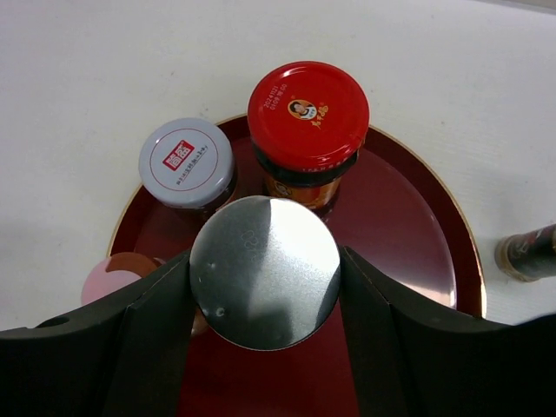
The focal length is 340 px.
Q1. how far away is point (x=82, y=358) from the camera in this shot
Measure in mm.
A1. 60 mm, roughly.

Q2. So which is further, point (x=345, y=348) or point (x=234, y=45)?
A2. Probably point (x=234, y=45).

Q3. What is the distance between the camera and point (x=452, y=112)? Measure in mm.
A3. The camera is 338 mm from point (x=452, y=112).

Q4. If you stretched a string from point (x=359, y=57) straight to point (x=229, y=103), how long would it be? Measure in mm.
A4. I'd say 145 mm.

